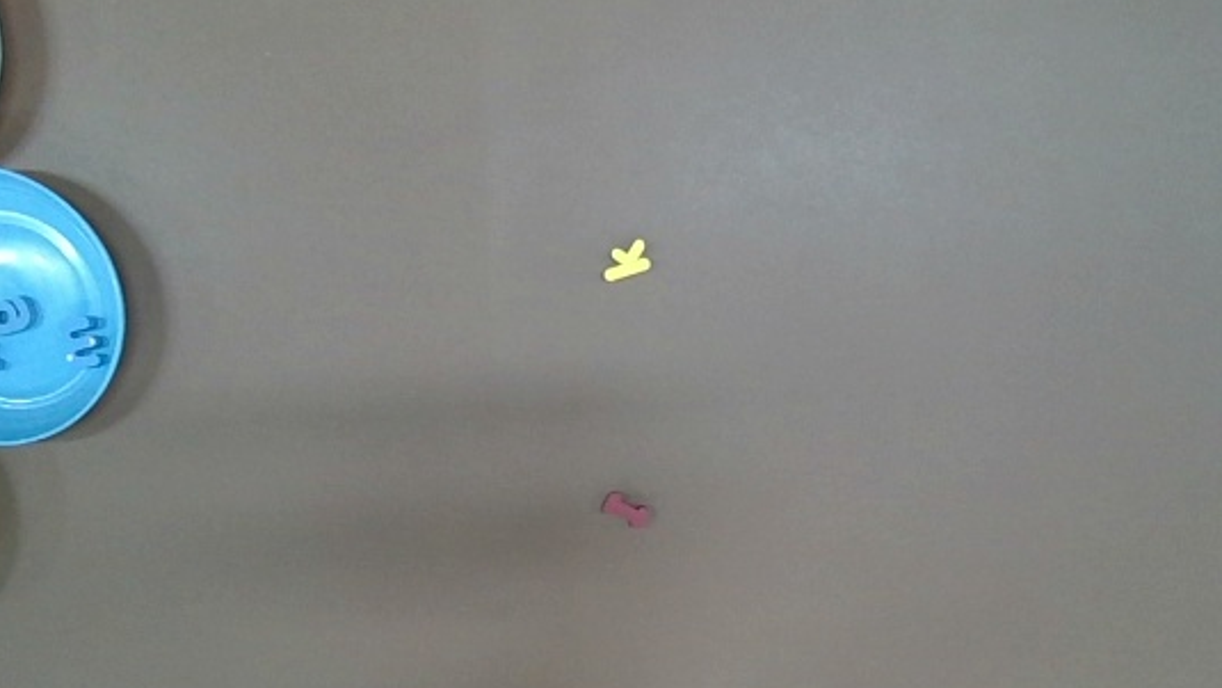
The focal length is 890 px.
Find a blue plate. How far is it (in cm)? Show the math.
Position in the image: (14, 300)
Opposite edges: (15, 174), (15, 444)
Size in the image = 444 - 174 = 270 px
Real size ≈ 19.1 cm
Depth = focal length · real size / size in the image = 890 · 19.1 / 270 = 63.0 cm
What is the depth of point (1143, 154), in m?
0.608
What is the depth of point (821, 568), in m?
0.666
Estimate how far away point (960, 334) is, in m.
0.634
